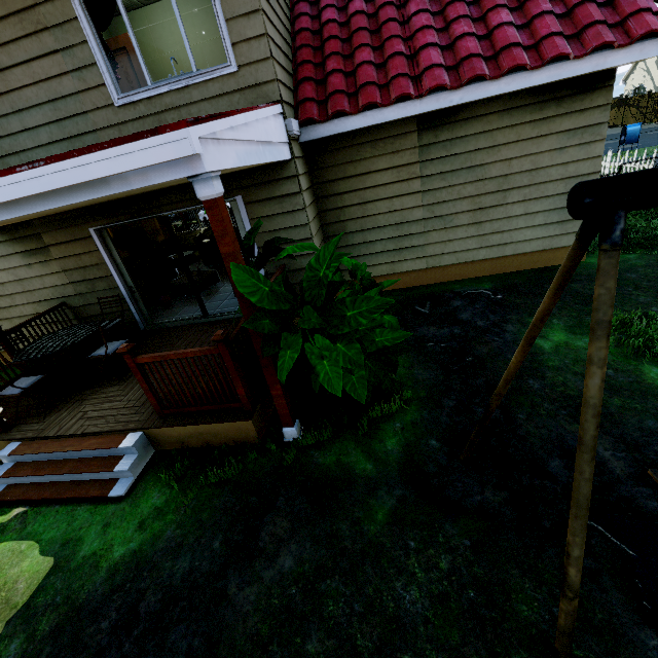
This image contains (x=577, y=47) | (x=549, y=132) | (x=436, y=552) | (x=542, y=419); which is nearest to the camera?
(x=436, y=552)

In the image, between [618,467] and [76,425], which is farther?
[76,425]

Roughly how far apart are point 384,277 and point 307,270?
482 cm

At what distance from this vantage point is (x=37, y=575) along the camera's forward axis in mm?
3002

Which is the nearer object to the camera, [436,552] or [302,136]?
[436,552]

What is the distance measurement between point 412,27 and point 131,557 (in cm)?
810

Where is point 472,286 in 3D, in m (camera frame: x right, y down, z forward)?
(2.82, -0.84, 6.46)

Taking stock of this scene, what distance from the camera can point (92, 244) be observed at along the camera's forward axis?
20.1 ft

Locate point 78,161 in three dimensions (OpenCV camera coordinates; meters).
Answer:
(-1.79, -1.20, 2.36)

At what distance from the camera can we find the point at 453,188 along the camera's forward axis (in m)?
6.05

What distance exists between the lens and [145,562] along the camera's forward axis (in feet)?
9.51

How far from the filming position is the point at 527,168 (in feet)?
18.9

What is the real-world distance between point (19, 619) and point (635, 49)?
9.42 m

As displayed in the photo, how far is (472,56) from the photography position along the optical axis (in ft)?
16.2

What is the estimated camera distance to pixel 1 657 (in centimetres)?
248

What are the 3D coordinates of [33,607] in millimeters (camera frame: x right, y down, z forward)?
(-2479, 2333, 2760)

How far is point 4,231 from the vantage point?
6180mm

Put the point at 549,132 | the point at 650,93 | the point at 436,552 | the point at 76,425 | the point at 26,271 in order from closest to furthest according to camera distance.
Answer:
the point at 436,552 → the point at 76,425 → the point at 549,132 → the point at 26,271 → the point at 650,93

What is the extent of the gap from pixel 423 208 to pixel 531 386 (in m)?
3.89

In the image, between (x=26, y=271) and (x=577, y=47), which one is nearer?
(x=577, y=47)

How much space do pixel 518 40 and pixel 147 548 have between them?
310 inches

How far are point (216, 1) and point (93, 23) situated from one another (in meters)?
1.85

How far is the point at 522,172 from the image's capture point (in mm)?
5820
